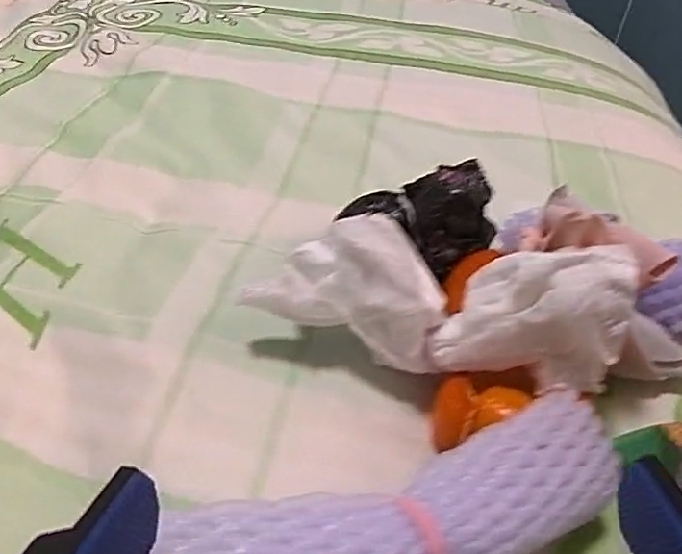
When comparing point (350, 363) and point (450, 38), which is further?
point (450, 38)

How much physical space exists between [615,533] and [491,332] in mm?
94

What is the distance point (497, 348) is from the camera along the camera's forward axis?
20.6cm

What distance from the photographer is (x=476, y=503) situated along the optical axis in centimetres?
15.7

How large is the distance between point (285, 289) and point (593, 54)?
50.1 centimetres

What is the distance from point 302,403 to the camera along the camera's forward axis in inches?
8.98

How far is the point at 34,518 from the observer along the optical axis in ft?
0.595

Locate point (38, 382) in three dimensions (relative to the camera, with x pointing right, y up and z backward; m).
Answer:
(-0.129, -0.043, -0.226)

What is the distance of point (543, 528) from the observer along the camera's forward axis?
15.8 cm

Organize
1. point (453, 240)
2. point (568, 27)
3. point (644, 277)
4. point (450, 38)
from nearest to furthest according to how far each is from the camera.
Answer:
point (644, 277) < point (453, 240) < point (450, 38) < point (568, 27)

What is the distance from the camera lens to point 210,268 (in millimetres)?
284

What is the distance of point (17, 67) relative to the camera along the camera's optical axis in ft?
1.465

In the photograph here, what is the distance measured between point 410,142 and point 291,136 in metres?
0.081

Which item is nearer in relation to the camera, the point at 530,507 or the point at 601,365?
the point at 530,507

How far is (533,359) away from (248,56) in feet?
1.258

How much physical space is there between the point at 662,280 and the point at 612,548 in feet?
0.401

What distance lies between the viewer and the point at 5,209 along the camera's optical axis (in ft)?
1.011

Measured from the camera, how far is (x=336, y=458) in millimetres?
212

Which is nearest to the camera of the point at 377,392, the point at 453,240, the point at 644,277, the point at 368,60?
the point at 644,277

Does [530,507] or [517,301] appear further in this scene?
[517,301]

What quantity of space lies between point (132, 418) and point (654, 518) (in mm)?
187

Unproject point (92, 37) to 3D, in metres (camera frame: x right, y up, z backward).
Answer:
(-0.239, 0.229, -0.497)

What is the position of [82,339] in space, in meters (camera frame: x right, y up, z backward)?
(-0.114, -0.026, -0.242)
